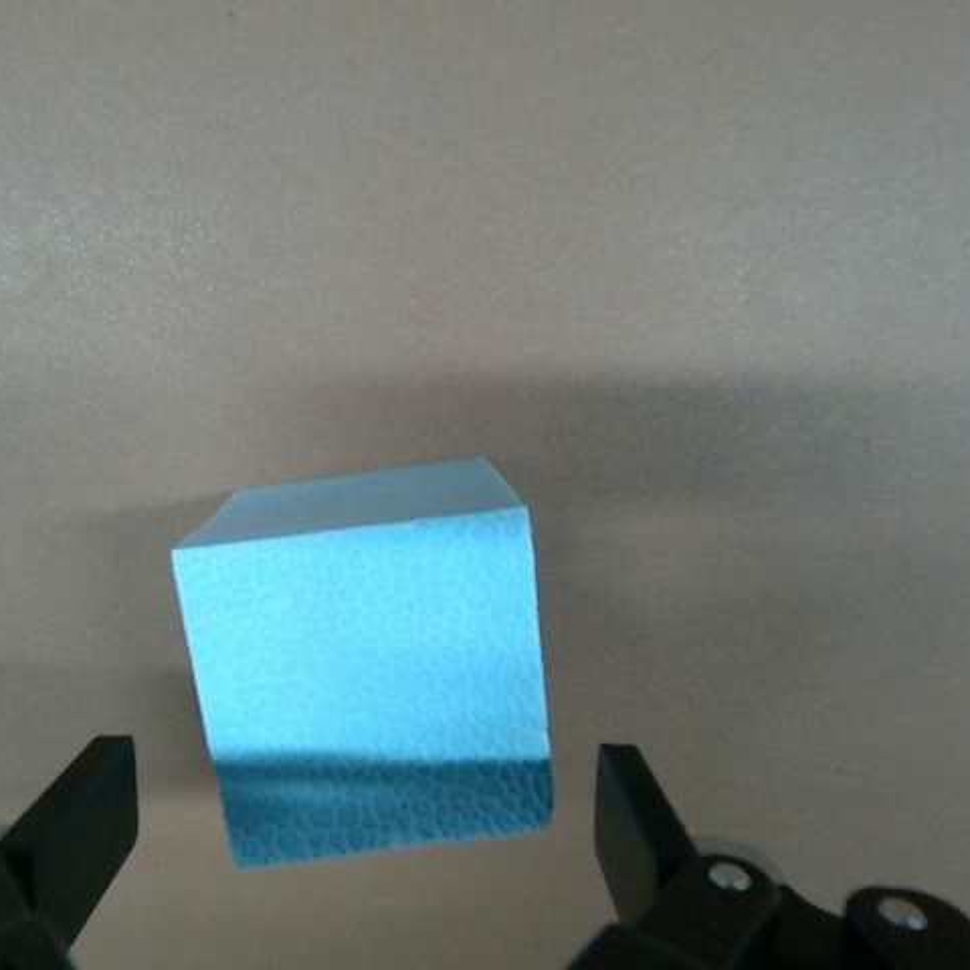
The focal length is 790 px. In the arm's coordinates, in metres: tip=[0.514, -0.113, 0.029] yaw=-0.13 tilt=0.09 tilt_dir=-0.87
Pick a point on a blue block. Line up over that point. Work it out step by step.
Blue block: at (358, 607)
Where the gripper would land: (367, 715)
Offset right in the picture ≈ -0.001 m
Offset up in the picture ≈ 0.050 m
Picture right, in the arm's axes = (cos(yaw), sin(yaw)) = (cos(-0.13), sin(-0.13)) = (0.992, -0.130)
Picture up, in the arm's axes = (-sin(yaw), cos(yaw)) = (0.130, 0.992)
Move = offset right × picture right + offset up × picture up = -0.001 × (0.992, -0.130) + 0.050 × (0.130, 0.992) = (0.006, 0.050) m
Goal = tip + move = (0.514, -0.113) + (0.006, 0.050) = (0.520, -0.063) m
Distance to move = √(0.006² + 0.050²) = 0.050 m
Lined up before the move (within 0.02 m)? 0.050 ≥ 0.02, so no
